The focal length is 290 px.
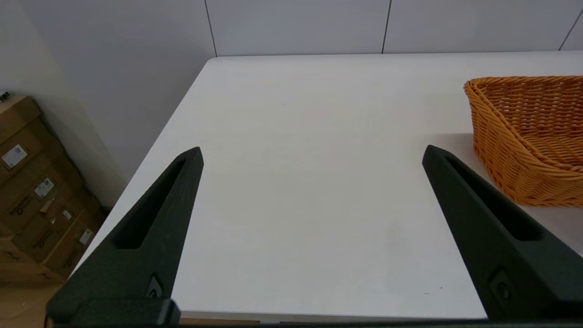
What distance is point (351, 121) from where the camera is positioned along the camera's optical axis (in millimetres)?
497

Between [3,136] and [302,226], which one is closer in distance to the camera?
[302,226]

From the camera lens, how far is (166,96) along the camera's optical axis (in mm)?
785

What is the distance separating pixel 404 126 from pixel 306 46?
341 millimetres

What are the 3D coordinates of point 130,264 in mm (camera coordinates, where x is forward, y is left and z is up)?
(67, 38, -22)

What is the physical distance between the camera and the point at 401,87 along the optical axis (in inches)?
22.89

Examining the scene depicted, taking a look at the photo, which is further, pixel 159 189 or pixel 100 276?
pixel 159 189

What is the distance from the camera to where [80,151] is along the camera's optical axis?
99.2cm

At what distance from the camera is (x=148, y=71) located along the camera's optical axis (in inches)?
28.92

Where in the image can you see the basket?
(524,136)

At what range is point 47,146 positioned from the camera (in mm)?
917

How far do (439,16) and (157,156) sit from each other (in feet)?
2.125

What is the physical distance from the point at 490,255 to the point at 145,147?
0.983 meters

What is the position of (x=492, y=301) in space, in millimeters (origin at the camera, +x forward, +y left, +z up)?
(81, -54, -37)

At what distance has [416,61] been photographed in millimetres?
670

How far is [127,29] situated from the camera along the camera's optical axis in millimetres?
663

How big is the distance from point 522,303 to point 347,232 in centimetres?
26.8
